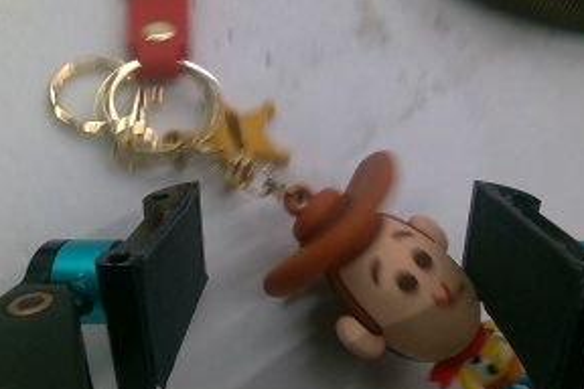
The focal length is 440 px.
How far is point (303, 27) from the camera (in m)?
0.147
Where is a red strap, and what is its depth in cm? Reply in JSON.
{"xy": [155, 41], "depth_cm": 12.3}
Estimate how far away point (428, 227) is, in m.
0.096
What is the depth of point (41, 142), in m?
0.109
